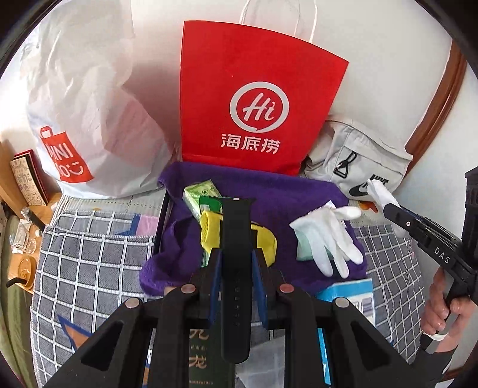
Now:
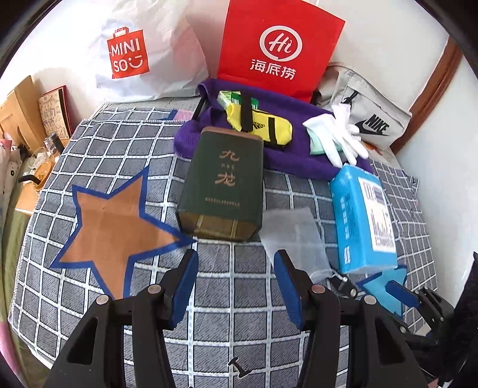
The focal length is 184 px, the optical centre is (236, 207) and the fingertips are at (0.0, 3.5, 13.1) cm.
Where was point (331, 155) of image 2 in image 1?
[321, 264]
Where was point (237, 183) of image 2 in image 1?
[208, 365]
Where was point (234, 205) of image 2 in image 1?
[207, 384]
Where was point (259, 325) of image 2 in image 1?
out of view
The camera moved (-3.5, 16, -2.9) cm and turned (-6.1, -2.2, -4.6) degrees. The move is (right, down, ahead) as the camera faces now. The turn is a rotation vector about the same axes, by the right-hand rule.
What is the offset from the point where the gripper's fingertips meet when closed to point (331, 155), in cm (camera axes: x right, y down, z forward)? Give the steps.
Same point in image 1: (321, 264)
Lens distortion: too large to triangulate
Estimated depth ≈ 28.0 cm
Right of the camera ≈ 16.7 cm
Down from the camera ≈ -9.1 cm
Offset = (right, down, depth) - fingertips = (16.7, -9.1, 28.0) - (0.0, 3.5, 13.1) = (16.7, -12.6, 14.9) cm
Between the fingers? no
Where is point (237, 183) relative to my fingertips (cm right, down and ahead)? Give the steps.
Same point in image 1: (208, 365)
Lens distortion: too large to triangulate
Estimated depth ≈ 17.5 cm
Right of the camera = (x - centre x) × depth / focal length = (237 - 236) × 17.5 / 184 = 0.1 cm
Down from the camera = (y - centre y) × depth / focal length = (183 - 207) × 17.5 / 184 = -2.3 cm
Offset = (right, down, depth) - fingertips = (0.1, -2.3, 17.5) - (0.0, 3.5, 13.1) = (0.1, -5.8, 4.4) cm
Between the fingers? no
